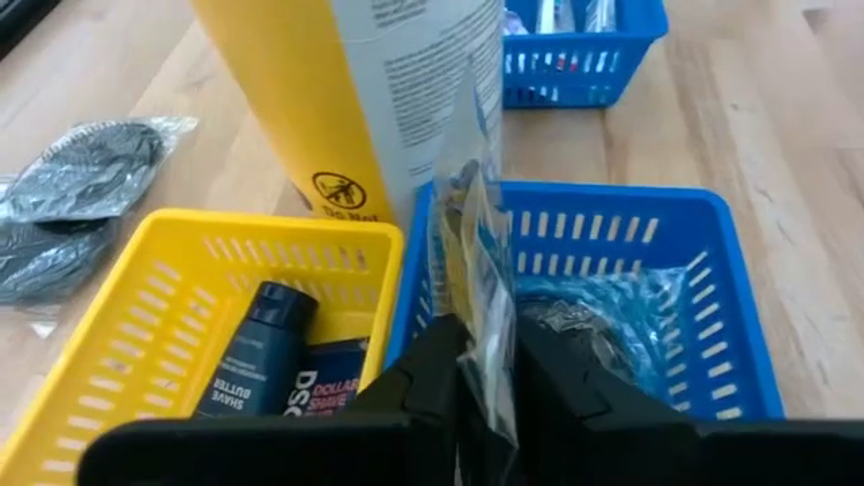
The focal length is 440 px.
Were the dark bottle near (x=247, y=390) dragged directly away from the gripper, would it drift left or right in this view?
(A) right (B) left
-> B
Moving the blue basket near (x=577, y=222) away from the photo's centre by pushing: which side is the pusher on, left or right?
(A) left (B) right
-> A
